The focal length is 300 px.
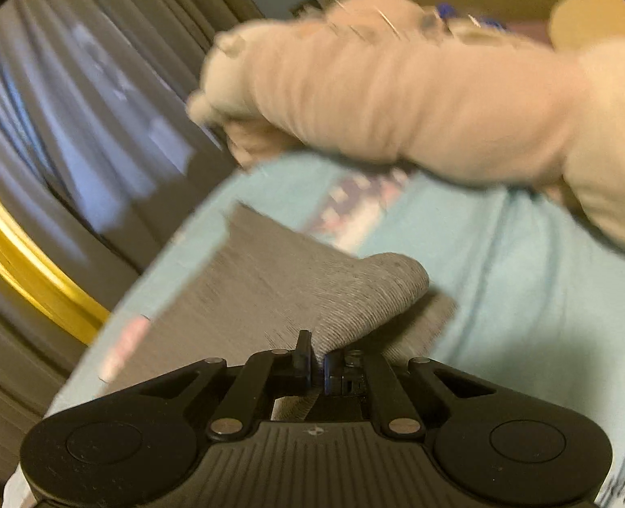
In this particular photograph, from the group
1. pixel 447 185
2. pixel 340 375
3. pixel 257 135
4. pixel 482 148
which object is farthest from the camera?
pixel 257 135

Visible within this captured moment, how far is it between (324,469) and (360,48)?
10.88 inches

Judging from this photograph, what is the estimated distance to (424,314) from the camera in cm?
13.9

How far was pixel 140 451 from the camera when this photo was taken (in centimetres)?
4.2

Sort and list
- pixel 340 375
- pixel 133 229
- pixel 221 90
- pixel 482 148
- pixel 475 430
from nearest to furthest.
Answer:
1. pixel 475 430
2. pixel 340 375
3. pixel 482 148
4. pixel 221 90
5. pixel 133 229

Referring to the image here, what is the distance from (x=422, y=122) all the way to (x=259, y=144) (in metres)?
0.300

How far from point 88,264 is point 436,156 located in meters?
1.142

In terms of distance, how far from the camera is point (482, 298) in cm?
14.2

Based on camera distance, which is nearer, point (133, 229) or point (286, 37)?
point (286, 37)

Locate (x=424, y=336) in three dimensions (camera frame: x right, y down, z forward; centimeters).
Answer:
(5.3, 3.9, 13.3)

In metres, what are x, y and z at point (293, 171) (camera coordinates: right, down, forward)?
(-0.024, -0.106, 0.380)

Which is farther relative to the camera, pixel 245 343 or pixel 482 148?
pixel 245 343

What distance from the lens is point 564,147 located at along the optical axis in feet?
0.397

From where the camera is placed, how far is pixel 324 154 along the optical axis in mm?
361

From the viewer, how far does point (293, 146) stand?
42.9cm

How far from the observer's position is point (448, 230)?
0.594 ft

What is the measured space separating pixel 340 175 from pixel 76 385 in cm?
55.5

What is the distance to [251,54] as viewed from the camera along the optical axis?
0.285 meters

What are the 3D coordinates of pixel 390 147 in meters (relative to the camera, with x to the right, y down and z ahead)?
(0.064, -0.089, 0.234)

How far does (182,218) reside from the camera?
1150 millimetres

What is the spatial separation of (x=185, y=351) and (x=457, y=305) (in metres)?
0.227

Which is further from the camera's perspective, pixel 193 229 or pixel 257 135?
pixel 193 229

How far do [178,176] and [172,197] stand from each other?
88mm
